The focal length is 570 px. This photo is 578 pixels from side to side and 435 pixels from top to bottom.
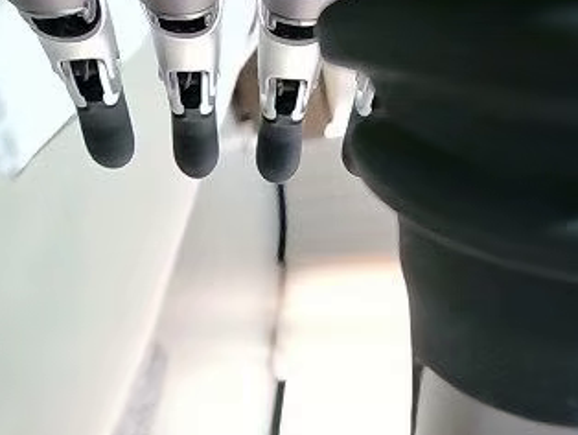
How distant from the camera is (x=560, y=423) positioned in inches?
2.56

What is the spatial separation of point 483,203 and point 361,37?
0.070 ft

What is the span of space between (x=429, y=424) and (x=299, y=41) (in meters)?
0.107

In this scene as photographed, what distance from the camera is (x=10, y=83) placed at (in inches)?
12.49

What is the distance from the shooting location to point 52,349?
377 millimetres

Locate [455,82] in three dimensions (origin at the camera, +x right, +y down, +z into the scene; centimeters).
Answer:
(1.5, -1.2, 5.7)

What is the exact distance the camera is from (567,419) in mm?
65

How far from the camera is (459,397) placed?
2.76 inches

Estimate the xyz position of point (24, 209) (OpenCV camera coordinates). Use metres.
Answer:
(-0.165, -0.005, 0.346)

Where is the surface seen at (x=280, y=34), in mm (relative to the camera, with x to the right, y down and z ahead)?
(-3, -45, 152)

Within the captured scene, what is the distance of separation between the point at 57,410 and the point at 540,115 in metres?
0.405

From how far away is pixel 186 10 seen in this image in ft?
0.461

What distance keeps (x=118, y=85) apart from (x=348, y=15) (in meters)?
0.102

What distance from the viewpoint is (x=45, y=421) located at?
0.372 m

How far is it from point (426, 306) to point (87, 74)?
0.109m

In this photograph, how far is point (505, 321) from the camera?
0.207 feet

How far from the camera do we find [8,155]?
0.328 meters
